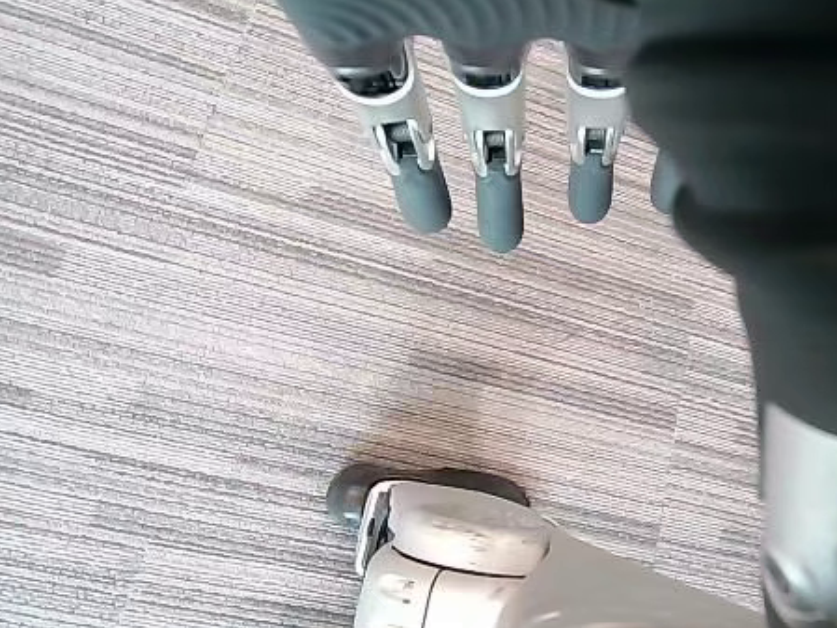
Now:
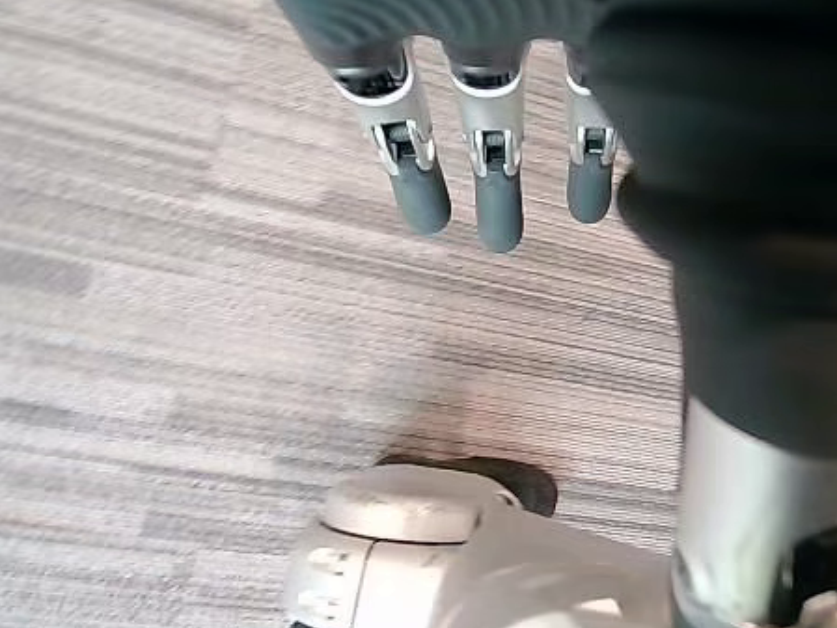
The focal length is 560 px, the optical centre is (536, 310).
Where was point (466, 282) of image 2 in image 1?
[450, 289]
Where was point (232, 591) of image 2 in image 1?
[178, 591]
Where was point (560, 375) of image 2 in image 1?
[540, 392]
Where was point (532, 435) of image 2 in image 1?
[505, 452]
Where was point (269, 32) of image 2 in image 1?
[265, 24]
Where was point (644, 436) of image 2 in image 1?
[625, 463]
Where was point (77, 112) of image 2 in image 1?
[67, 91]
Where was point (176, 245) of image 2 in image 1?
[154, 230]
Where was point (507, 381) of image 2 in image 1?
[485, 394]
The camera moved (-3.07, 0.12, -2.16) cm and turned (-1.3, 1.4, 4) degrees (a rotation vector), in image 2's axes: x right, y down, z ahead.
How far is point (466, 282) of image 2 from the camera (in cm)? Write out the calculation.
Same point in image 1: (450, 289)
Lens distortion: small
Without the rotation = (450, 289) rotated by (1.3, -1.4, -4) degrees = (434, 283)
Shift in x = 434 - 466 = -32 px
Pixels from centre = 434 - 536 = -102 px
Depth = (focal length * move right - pixels from centre * move ahead) / shift = (560 * (-3.07) - (-102) * (-2.16)) / (-32) = (-1719.2 - 220.32) / (-32) = -1939.52 / (-32) = 60.6 cm
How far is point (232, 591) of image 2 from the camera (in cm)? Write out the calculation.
Same point in image 1: (178, 591)
Lens distortion: small
Without the rotation = (178, 591) rotated by (1.3, -1.4, -4) degrees = (183, 604)
Shift in x = 183 - 232 = -49 px
Pixels from centre = 183 - 536 = -353 px
Depth = (focal length * move right - pixels from centre * move ahead) / shift = (560 * (-3.07) - (-353) * (-2.16)) / (-49) = (-1719.2 - 762.48) / (-49) = -2481.68 / (-49) = 50.6 cm
